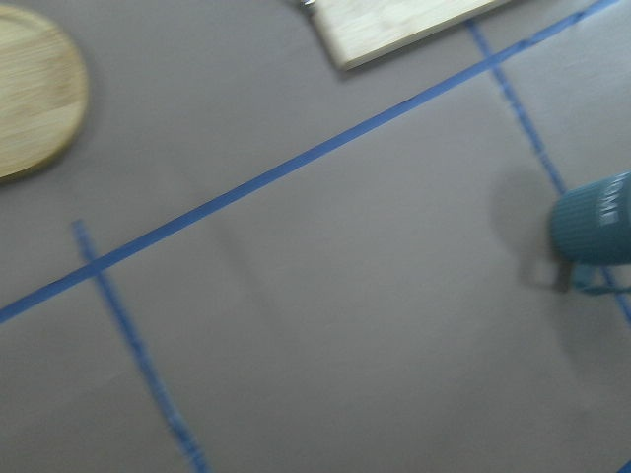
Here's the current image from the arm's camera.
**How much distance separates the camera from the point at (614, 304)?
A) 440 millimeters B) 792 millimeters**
A

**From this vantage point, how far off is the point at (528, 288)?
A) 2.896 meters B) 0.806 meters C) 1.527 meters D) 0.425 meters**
D

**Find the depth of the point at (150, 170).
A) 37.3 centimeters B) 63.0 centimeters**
A

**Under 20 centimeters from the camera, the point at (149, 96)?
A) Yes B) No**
B

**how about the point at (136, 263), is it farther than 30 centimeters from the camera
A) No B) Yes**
B

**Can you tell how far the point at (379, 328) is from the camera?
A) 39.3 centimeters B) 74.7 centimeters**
A

